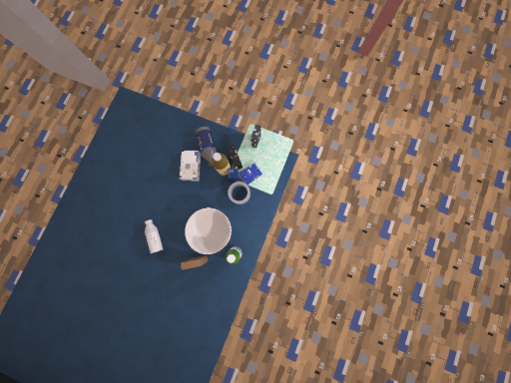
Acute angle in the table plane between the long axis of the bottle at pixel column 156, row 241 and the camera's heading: 16°
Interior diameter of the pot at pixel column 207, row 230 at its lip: 19 cm
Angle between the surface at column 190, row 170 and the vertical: 90°
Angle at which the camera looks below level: 82°
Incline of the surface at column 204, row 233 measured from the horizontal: 0°
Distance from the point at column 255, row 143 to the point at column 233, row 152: 11 cm
